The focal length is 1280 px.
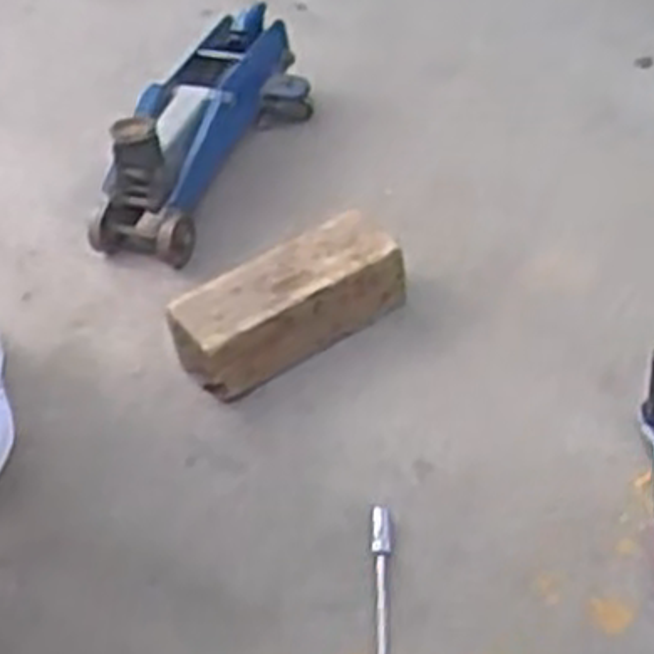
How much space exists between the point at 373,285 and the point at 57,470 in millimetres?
374

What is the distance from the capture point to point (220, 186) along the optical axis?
5.245 ft

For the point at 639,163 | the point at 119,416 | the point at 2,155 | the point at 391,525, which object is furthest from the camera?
the point at 2,155

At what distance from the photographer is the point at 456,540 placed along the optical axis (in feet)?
3.950

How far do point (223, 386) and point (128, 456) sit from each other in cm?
11.8

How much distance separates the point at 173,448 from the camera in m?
1.305

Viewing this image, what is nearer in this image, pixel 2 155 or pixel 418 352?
pixel 418 352

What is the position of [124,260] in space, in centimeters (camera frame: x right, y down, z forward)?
(-23.9, -7.9, 152.1)

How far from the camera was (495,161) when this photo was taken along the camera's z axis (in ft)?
5.149

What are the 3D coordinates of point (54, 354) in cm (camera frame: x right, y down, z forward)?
(-30.2, 3.0, 143.7)

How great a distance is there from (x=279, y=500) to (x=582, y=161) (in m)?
0.594

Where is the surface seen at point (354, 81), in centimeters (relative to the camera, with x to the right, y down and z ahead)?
(3.8, -33.8, 174.3)

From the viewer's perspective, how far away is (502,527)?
1.204m

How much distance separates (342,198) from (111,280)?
0.295m

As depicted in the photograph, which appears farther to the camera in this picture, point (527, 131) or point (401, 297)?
point (527, 131)

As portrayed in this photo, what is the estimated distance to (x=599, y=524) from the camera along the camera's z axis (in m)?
1.184

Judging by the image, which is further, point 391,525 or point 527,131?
point 527,131

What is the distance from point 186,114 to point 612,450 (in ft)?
2.146

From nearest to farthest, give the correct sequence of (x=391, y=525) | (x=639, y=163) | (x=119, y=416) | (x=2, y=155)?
(x=391, y=525) < (x=119, y=416) < (x=639, y=163) < (x=2, y=155)

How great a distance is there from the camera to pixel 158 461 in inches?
51.10

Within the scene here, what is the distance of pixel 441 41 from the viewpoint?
5.684 ft

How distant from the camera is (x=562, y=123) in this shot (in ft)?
5.245

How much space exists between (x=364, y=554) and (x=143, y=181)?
52.7cm
